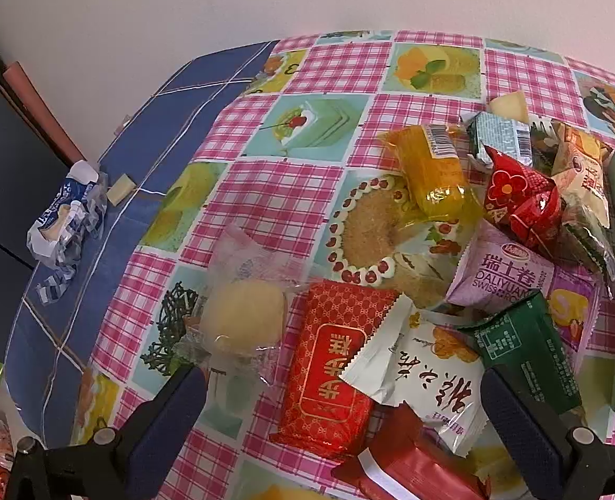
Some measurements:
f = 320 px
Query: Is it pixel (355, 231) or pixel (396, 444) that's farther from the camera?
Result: pixel (355, 231)
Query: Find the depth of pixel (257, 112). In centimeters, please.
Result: 36.5cm
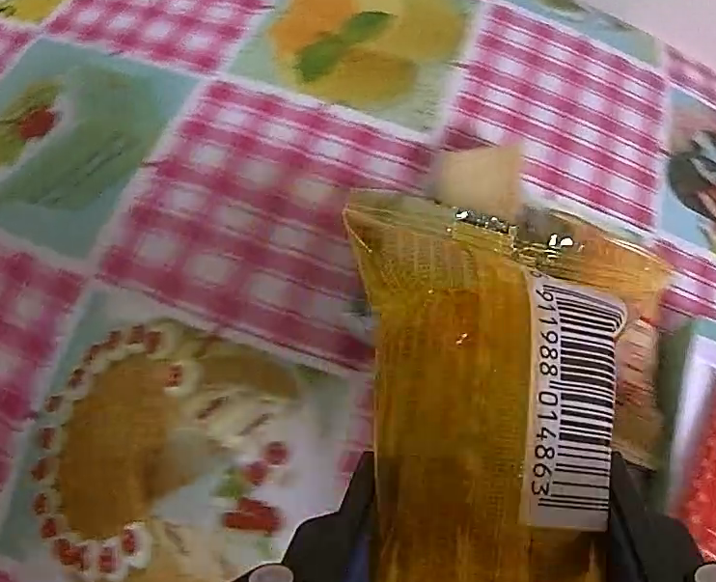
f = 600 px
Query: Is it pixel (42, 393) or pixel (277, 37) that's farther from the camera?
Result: pixel (277, 37)
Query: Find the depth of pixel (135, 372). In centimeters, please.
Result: 21.5cm
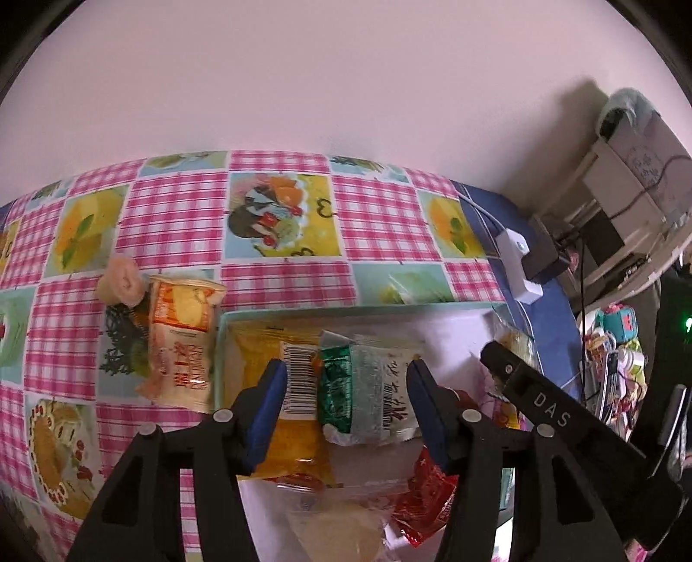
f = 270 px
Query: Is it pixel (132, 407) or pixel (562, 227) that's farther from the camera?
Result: pixel (562, 227)
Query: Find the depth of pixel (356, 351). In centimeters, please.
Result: 15.3cm
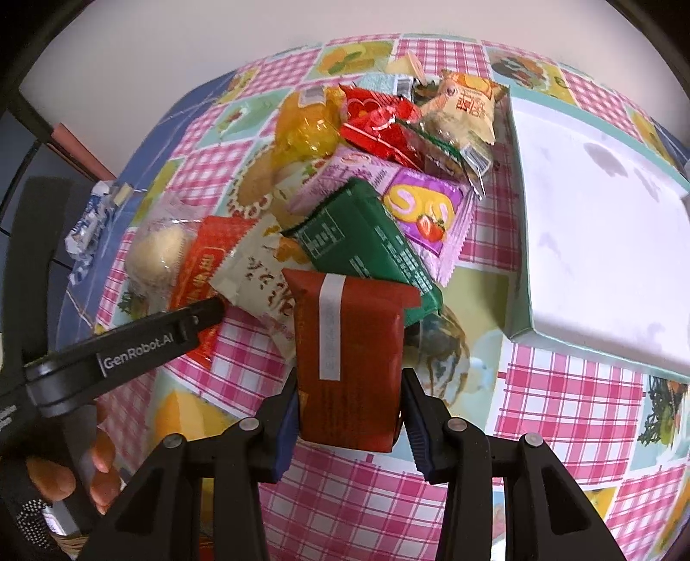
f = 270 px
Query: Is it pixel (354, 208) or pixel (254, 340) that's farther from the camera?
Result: pixel (254, 340)
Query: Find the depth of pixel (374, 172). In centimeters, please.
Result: 13.3cm
